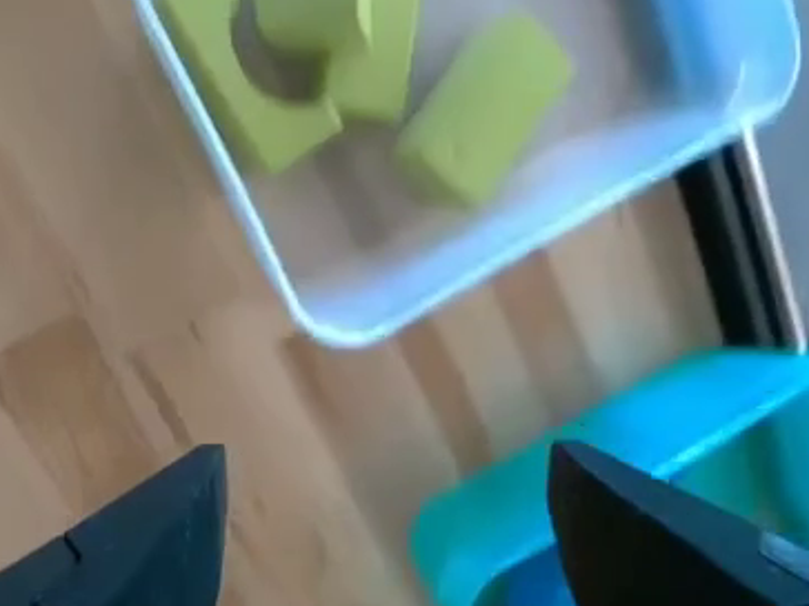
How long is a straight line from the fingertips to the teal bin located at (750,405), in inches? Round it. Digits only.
8
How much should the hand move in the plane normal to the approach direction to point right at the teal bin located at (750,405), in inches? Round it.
right by 6 / down by 2
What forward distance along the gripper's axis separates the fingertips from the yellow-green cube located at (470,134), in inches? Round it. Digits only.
6
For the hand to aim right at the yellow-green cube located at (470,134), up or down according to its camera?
up
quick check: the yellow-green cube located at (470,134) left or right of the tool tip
right
